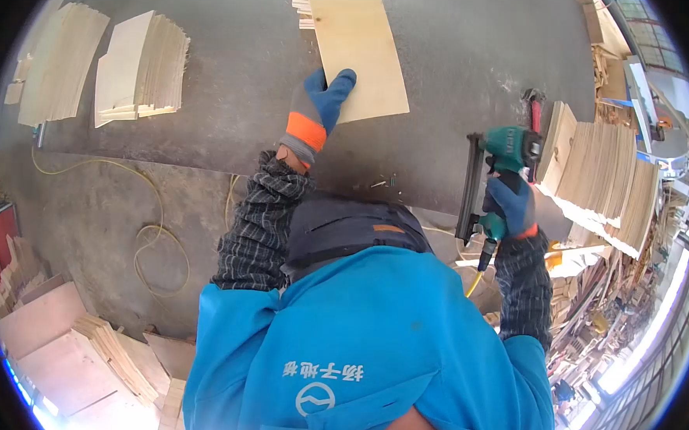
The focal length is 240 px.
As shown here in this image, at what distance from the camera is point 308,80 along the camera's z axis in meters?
0.301

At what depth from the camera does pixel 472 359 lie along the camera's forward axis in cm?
20.3

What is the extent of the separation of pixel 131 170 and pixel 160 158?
4.007 feet

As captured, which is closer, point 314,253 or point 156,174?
point 314,253

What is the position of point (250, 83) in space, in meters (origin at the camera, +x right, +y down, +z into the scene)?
(-0.212, -0.294, 0.449)

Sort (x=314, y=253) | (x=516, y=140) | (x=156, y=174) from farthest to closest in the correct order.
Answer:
1. (x=156, y=174)
2. (x=314, y=253)
3. (x=516, y=140)

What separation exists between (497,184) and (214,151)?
23.41 inches

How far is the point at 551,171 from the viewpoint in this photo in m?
0.589

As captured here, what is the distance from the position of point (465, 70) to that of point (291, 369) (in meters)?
0.729

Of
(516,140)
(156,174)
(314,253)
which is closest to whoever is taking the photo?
(516,140)

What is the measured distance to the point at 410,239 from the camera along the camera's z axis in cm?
42.2

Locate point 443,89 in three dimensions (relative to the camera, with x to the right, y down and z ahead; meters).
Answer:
(0.251, -0.321, 0.516)

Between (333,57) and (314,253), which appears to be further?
(314,253)

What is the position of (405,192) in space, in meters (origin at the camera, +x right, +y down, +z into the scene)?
(0.154, -0.057, 0.597)

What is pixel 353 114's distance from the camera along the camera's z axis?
338mm

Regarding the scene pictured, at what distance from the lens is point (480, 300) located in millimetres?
1858

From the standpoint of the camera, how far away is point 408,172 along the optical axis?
1.891 feet

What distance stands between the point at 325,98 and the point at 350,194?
1.059ft

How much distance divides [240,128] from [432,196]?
1.685ft

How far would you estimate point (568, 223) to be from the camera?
75.0 centimetres

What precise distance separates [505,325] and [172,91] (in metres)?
0.842

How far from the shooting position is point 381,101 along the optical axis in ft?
1.083
